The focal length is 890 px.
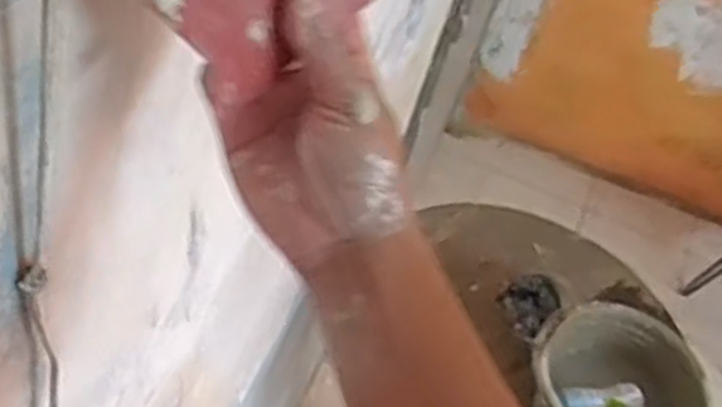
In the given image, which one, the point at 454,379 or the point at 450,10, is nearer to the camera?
the point at 454,379

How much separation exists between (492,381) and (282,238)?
0.112m

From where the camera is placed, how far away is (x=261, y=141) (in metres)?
0.432

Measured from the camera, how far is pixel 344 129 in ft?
1.300

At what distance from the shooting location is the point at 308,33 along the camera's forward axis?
0.397m

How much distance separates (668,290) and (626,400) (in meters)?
1.469

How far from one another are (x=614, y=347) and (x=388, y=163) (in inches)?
46.63

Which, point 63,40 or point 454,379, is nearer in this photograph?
point 63,40

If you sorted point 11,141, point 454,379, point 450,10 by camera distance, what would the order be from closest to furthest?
point 11,141, point 454,379, point 450,10

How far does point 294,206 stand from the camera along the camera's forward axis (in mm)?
421

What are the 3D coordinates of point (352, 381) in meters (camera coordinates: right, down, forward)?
(-0.005, 0.081, 0.421)

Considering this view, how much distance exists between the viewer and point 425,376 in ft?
1.359

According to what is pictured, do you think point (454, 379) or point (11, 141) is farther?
point (454, 379)

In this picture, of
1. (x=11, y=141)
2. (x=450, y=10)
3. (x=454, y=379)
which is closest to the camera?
(x=11, y=141)

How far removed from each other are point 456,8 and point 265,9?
1452 mm

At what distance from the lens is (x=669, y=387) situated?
4.789 feet

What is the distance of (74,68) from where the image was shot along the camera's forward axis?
1.308 feet

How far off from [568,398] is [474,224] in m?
0.437

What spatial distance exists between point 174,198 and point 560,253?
1.299 meters

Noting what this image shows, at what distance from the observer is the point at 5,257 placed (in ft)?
1.385

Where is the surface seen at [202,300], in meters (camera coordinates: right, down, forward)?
(-0.156, 0.096, 0.870)

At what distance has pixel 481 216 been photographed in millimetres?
1829

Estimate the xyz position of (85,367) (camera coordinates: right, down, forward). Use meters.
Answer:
(-0.196, 0.118, 0.621)
